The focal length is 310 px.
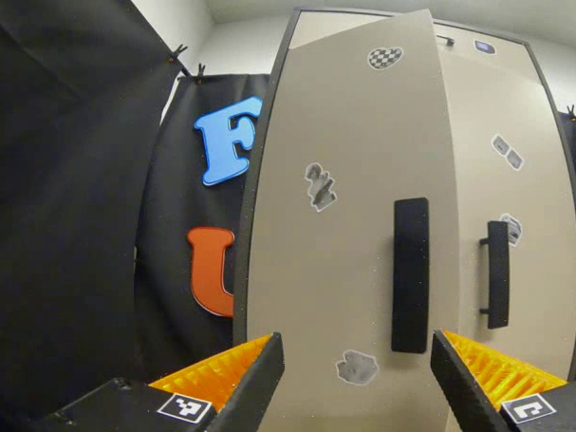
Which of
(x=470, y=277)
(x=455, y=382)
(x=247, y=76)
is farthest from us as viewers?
(x=247, y=76)

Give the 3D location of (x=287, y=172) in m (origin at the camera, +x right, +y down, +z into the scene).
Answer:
(-0.002, -0.065, 0.400)

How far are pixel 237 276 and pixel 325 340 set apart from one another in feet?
0.47

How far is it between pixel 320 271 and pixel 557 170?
426mm

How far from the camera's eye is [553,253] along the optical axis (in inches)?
12.40

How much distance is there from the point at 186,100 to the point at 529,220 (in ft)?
3.75

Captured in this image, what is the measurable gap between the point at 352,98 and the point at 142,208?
30.57 inches

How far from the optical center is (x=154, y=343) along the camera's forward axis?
833 mm

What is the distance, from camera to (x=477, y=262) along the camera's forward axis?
319 mm

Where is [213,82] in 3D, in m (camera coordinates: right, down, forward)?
(-0.322, -0.584, 1.077)

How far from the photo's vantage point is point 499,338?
0.970 feet

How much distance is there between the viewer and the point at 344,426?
11.50 inches

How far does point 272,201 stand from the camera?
0.40 meters

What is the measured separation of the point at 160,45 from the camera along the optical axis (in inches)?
33.53

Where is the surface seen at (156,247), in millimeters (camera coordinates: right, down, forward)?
(-416, 111, 882)

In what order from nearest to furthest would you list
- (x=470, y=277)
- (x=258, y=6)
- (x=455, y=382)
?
(x=455, y=382), (x=470, y=277), (x=258, y=6)

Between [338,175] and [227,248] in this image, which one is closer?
[338,175]

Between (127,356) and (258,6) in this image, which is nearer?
(127,356)

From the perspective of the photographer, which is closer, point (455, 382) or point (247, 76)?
point (455, 382)

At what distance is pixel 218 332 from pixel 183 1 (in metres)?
1.81

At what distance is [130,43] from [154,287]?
84.0 centimetres

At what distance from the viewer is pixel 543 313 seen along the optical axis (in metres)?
0.30

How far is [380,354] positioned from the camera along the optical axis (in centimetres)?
30.3
